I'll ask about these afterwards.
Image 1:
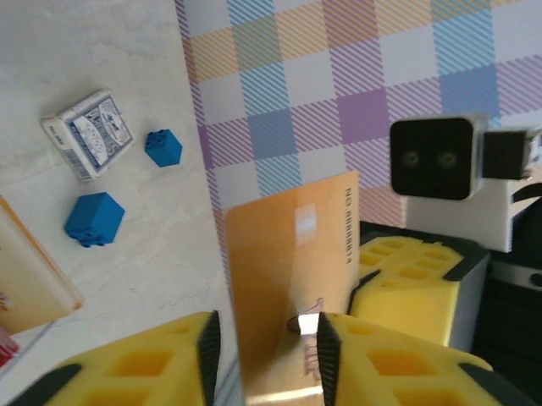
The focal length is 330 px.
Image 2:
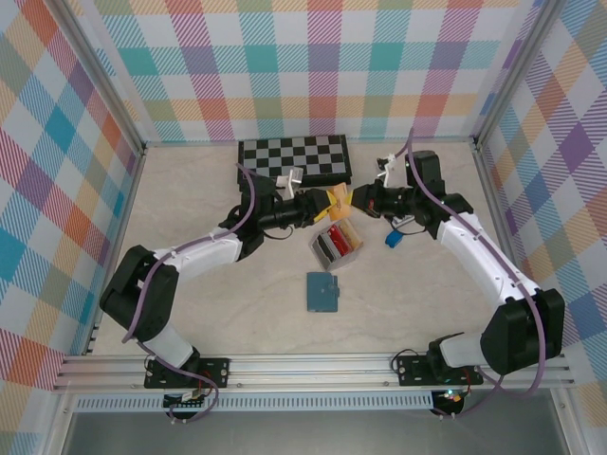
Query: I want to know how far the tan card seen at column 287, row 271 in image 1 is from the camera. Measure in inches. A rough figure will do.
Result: Around 3 in.
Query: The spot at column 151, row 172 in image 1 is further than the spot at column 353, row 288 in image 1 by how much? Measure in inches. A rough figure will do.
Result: The spot at column 151, row 172 in image 1 is farther by 13 in.
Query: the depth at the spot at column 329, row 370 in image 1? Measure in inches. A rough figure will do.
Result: About 3 in.
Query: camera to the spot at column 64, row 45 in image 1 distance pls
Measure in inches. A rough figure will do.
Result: Looks like 13 in.
